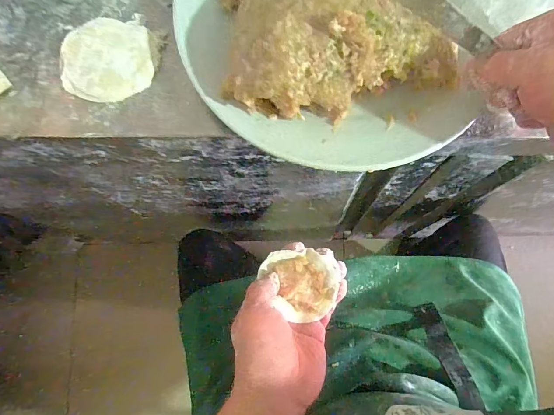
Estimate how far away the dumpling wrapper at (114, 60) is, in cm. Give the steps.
Edge pixels: (59, 59), (157, 59)
Physical span ~ 8.8 cm
Apparent span = 157 - 59 = 98 px
Focal length ~ 350 px
Distance = focal length * physical span / apparent span = 350 * 8.8 / 98 = 31.4 cm
